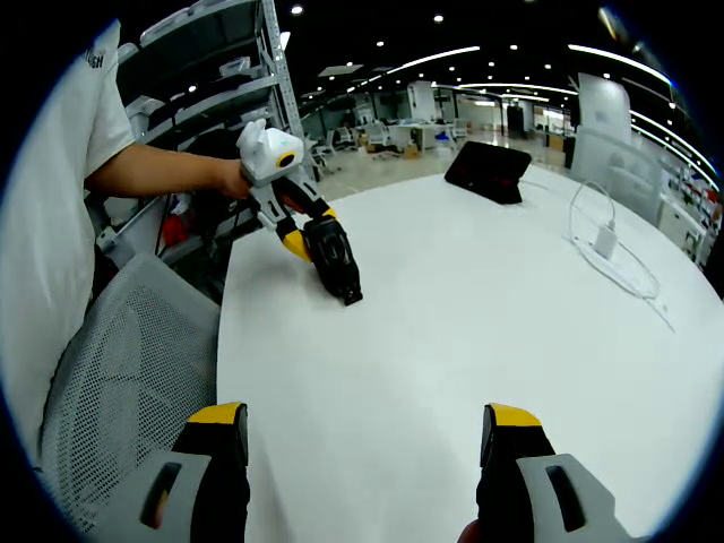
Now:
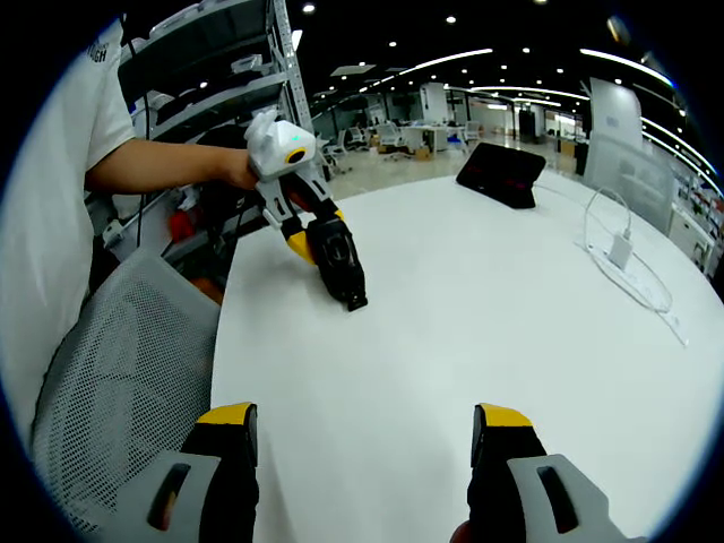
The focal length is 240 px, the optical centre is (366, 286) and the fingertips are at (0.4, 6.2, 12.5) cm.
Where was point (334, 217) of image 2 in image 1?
[328, 218]
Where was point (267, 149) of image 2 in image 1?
[259, 155]
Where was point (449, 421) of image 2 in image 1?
[444, 420]
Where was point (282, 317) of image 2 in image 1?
[279, 316]
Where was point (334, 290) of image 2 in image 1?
[330, 286]
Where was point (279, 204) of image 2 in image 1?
[273, 206]
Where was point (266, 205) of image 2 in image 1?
[260, 208]
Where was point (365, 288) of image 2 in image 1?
[360, 284]
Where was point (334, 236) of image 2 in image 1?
[330, 236]
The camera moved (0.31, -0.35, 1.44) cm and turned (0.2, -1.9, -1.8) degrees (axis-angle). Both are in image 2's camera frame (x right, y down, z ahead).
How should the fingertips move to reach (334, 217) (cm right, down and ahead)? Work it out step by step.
Same point in image 1: (328, 218)
Lens distortion: small
Corrected for the turn = (328, 218) rotated by (-0.2, 1.9, 1.8) degrees = (338, 218)
Disparity in x = 338 - 334 = 4 px, too small to triangulate
Depth by eye ≈ 29.2 cm
Right of the camera ≈ -4.1 cm
Down from the camera ≈ -8.7 cm
From the fingertips = (right, down, depth) - fingertips = (-4.1, -8.7, 29.2) - (0.4, 6.2, 12.5) = (-4.5, -14.9, 16.7) cm
If I closed now, would that point be between the fingertips? no
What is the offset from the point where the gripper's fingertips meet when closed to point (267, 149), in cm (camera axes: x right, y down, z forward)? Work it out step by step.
Same point in image 1: (259, 155)
Lens distortion: too large to triangulate
Depth by eye ≈ 22.6 cm
Right of the camera ≈ -11.4 cm
Down from the camera ≈ -15.8 cm
From the fingertips = (right, down, depth) - fingertips = (-11.4, -15.8, 22.6) - (0.4, 6.2, 12.5) = (-11.8, -22.0, 10.1) cm
If I closed now, would that point be between the fingertips? no
